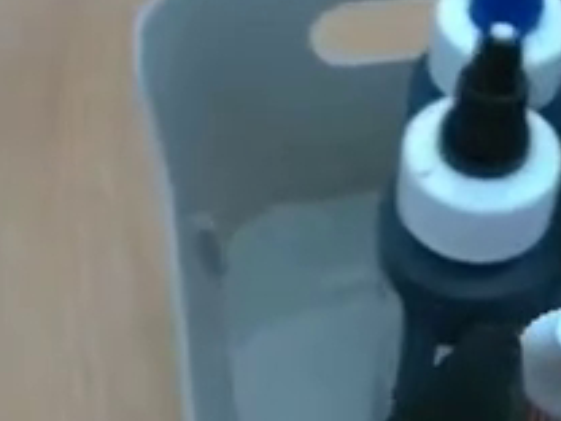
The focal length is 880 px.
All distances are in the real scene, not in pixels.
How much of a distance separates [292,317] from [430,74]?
3.49 inches

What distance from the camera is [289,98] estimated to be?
23.0cm

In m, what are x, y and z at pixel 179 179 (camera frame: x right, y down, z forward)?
(-0.022, -0.007, 0.211)

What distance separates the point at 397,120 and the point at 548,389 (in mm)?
154

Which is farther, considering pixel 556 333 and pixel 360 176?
pixel 360 176

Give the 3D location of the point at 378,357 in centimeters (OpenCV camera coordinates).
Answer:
(2.6, 3.8, 22.9)

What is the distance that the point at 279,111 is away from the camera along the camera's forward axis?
0.763ft

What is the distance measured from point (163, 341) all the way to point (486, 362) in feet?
0.526

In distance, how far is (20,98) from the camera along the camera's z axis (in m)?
0.300

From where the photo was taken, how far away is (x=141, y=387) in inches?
9.11

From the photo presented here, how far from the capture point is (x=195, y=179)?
0.740 ft

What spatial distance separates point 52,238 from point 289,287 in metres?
0.068

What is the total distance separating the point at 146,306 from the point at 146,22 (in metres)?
0.082

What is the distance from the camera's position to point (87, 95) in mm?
299

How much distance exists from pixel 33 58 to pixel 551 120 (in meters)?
0.195

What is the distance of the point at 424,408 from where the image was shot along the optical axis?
0.079 metres

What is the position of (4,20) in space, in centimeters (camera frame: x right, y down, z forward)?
(-9.0, -6.4, 32.4)

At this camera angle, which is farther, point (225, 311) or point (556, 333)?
point (225, 311)

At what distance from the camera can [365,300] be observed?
240mm

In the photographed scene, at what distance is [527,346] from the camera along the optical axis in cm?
9.7
